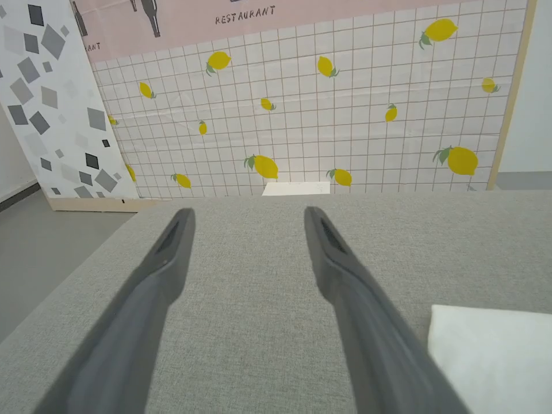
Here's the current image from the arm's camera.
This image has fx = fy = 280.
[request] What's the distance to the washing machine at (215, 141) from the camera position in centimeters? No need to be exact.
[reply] Washing machine not found.
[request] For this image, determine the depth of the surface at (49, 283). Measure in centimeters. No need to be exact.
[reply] About 93 centimeters.
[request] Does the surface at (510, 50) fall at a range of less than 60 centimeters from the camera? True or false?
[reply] False.
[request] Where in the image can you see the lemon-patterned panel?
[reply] (309, 115)
